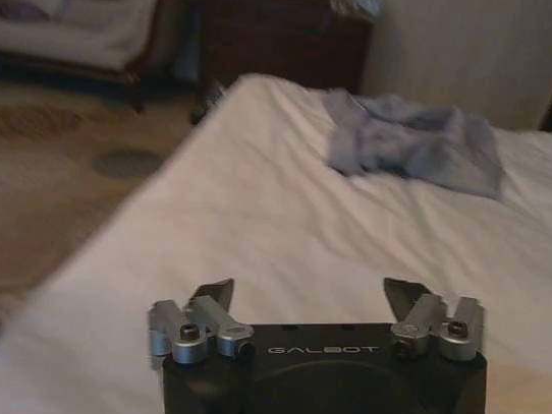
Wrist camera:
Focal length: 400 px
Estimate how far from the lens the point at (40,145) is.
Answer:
216.9 centimetres
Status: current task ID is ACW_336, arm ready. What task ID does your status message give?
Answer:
The current task ID is ACW_336.
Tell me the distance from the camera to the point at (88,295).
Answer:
46.9 centimetres
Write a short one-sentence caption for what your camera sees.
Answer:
A robot gripper reaches over a bed with a crumpled piece of fabric lying on it.
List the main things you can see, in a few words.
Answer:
Bed, grey cloth, gripper, patterned carpet, dark wooden furniture
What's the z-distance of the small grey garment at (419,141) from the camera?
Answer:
84.0 centimetres
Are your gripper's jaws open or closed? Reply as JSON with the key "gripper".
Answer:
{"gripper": "open"}
